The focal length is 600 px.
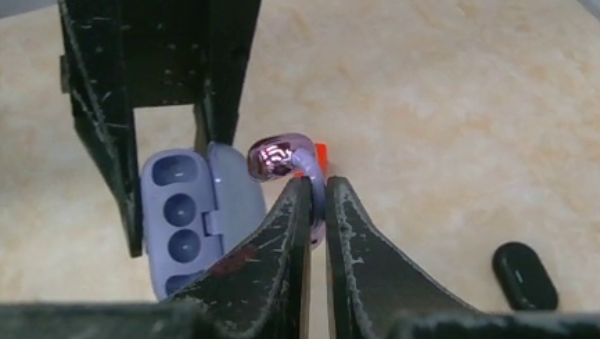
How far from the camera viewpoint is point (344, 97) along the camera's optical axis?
2.041 ft

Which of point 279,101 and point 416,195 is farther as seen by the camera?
point 279,101

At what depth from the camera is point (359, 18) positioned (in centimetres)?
69.3

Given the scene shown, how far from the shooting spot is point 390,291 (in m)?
0.081

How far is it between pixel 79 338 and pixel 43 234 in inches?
22.00

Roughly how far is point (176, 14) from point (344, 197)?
158 millimetres

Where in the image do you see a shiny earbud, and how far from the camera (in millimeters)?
(276, 157), 157 millimeters

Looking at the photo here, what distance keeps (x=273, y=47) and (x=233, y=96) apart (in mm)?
433

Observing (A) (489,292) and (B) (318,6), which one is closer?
(A) (489,292)

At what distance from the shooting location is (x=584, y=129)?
578 millimetres

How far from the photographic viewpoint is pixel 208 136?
0.256 meters

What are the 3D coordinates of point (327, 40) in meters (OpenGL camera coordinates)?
(0.032, 0.147, -0.675)

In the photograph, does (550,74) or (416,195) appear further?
(550,74)

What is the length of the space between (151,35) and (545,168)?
1.387 ft

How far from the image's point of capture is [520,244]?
19.26 inches

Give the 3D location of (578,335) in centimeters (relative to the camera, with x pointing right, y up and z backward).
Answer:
(1.5, -0.9, -3.3)

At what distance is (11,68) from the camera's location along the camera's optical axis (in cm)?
67.8

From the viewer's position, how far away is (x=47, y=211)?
563mm
